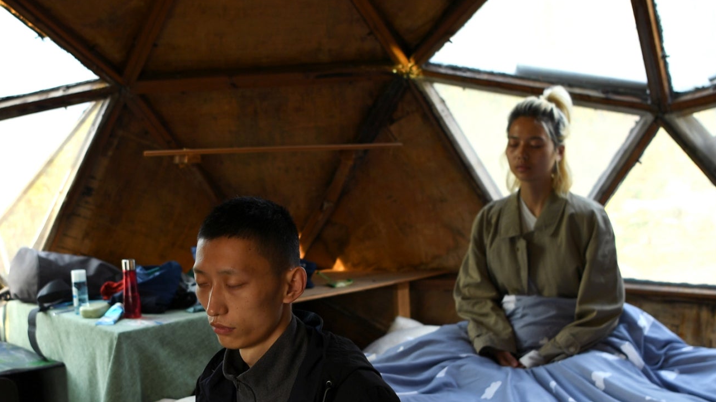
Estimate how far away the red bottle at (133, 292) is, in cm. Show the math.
Opposite edges: (125, 259), (134, 319)
Real size ≈ 27.4 cm
Size in pixels = √((134 - 125)² + (319 - 259)²) = 61 px
Focal length ≈ 870 px
Distance = focal length · real size / size in pixels = 870 · 27.4 / 61 = 390.8 cm
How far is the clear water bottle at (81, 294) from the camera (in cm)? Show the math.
Opposite edges: (75, 269), (79, 314)
Real size ≈ 21.0 cm
Size in pixels = √((79 - 75)² + (314 - 269)²) = 45 px
Distance = focal length · real size / size in pixels = 870 · 21.0 / 45 = 406.0 cm
